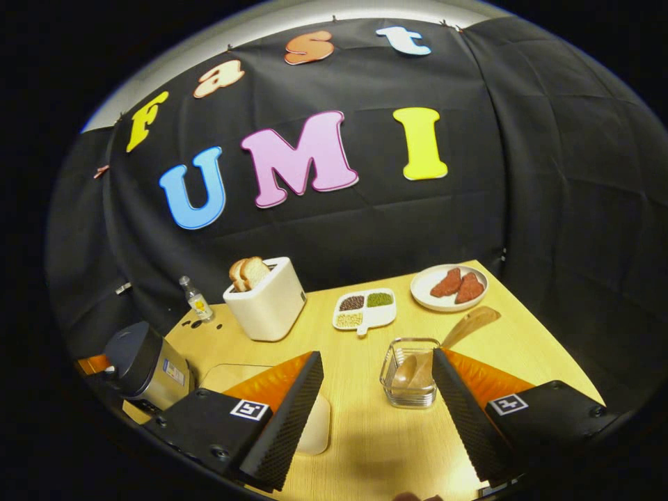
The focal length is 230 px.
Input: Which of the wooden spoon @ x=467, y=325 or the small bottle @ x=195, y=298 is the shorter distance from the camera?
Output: The wooden spoon
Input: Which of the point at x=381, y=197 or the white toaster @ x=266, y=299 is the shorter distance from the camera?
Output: The white toaster @ x=266, y=299
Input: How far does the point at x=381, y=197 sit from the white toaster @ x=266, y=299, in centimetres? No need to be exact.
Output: Around 50 cm
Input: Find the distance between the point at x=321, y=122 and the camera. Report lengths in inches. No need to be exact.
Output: Around 24 in
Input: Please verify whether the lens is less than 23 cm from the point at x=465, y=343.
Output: No
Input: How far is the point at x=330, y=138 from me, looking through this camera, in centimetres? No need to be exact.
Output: Around 64 cm
